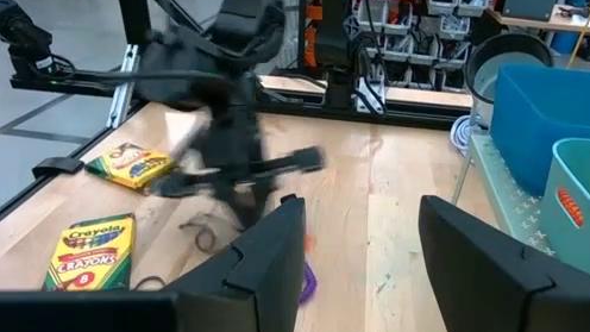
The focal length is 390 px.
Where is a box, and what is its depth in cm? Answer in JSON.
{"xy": [90, 261], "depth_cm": 38.3}
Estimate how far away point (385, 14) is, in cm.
216.1
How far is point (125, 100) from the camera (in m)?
0.657
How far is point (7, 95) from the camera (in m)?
2.602
